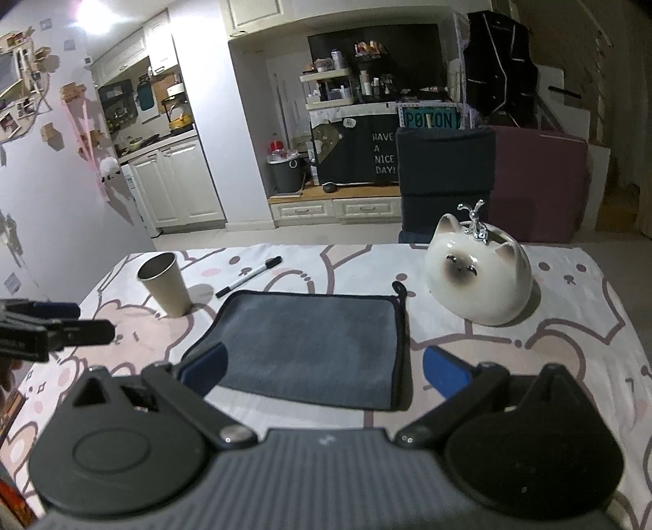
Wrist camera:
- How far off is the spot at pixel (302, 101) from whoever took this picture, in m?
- 2.12m
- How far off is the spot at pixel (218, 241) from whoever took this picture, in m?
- 2.34m
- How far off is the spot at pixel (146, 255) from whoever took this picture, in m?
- 0.74m
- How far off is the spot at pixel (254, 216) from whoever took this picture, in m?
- 2.34m
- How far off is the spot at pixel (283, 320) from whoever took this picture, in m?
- 0.45m
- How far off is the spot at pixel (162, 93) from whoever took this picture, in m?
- 2.18m
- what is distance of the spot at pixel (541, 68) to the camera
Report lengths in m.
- 1.13m
